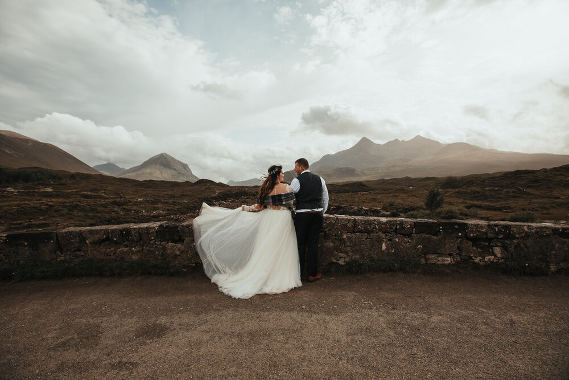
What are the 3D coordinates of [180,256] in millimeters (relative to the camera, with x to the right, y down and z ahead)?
(-2161, 1374, 4984)

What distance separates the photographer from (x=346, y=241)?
4949 millimetres

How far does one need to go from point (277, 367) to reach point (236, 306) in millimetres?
1348

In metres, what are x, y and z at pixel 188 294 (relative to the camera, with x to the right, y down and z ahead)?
(-1.62, 1.74, 4.01)

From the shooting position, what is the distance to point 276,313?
11.1 ft

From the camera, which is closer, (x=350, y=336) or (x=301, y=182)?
(x=350, y=336)

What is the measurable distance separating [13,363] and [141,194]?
49612mm

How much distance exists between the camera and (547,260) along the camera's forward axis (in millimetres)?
4559

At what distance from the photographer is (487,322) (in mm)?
3090

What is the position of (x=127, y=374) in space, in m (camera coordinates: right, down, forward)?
(-1.56, 1.83, 2.38)

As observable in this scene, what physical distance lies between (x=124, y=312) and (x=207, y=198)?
34918 millimetres

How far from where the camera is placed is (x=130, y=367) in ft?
8.09

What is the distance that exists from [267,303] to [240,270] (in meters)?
1.01

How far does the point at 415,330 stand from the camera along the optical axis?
2.94 meters

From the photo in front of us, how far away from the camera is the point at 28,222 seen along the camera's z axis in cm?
1666

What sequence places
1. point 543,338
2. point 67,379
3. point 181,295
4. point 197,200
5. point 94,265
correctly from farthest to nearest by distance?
point 197,200 > point 94,265 > point 181,295 > point 543,338 > point 67,379

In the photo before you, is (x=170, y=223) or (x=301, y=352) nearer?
(x=301, y=352)

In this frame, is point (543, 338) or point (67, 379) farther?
point (543, 338)

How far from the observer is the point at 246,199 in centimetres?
3559

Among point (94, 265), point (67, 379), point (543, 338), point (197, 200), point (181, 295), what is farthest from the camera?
point (197, 200)

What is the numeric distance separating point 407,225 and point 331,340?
305 centimetres

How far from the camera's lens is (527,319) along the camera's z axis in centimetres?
314

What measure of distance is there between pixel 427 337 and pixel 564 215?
19588 mm
